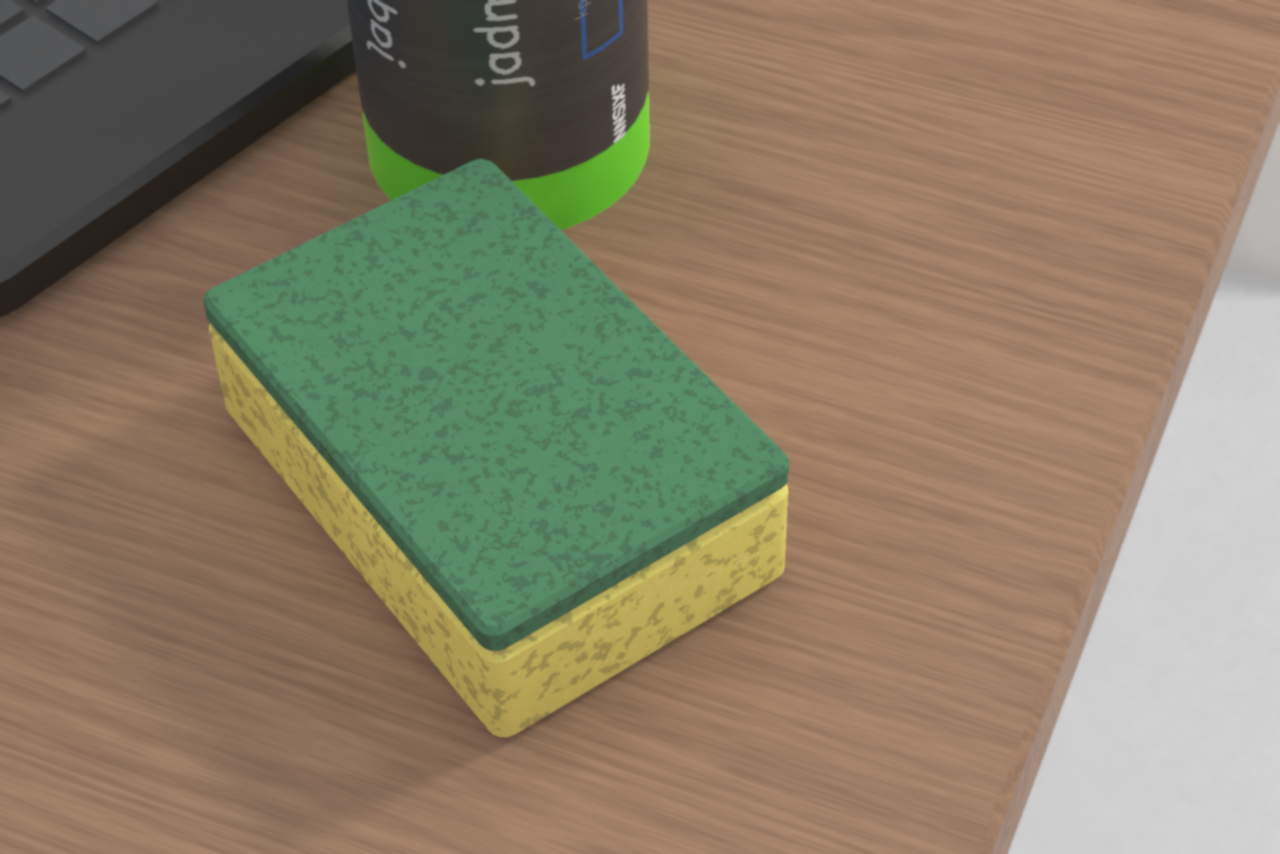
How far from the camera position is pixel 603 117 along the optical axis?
0.455 meters

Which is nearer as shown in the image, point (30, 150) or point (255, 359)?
point (255, 359)

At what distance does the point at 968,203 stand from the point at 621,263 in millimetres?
68

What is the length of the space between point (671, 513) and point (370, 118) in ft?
0.399

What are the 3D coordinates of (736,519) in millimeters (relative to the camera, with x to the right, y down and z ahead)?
(15, 15, 392)

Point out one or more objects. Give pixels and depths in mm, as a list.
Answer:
- sponge (499, 441): 394 mm

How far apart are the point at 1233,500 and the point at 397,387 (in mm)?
961

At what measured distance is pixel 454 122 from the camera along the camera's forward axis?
1.464 ft

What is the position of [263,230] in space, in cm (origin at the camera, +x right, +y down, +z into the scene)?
(-7.2, -3.8, 47.0)

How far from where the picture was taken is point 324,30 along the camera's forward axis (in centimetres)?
49.0

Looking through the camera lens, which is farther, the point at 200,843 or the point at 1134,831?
the point at 1134,831

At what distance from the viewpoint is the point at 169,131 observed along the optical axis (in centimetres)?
47.1

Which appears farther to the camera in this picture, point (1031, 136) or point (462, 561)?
point (1031, 136)

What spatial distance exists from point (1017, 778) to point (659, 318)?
0.114 metres

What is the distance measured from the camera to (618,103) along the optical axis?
0.456 metres

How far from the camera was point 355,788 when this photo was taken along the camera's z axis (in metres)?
0.387

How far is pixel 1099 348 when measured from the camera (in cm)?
44.6

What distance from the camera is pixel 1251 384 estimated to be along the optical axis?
1349 millimetres
